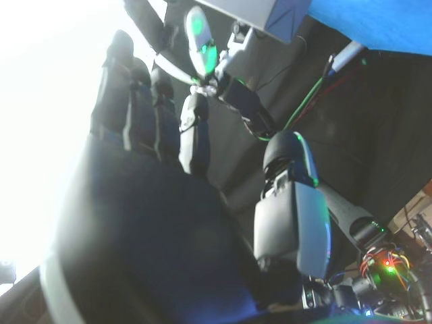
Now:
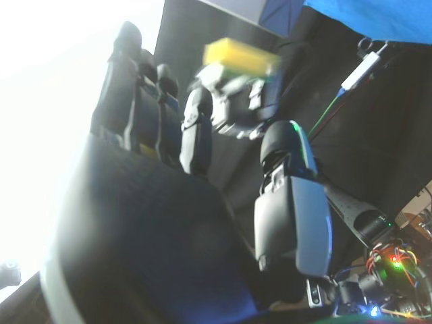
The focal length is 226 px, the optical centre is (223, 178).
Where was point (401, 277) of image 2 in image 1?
[394, 280]
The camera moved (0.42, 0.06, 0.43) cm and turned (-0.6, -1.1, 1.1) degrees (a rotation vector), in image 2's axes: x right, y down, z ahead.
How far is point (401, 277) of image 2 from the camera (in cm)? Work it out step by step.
Match in image 1: (394, 280)
Lens distortion: too large to triangulate
Depth by eye ≈ 42.4 cm
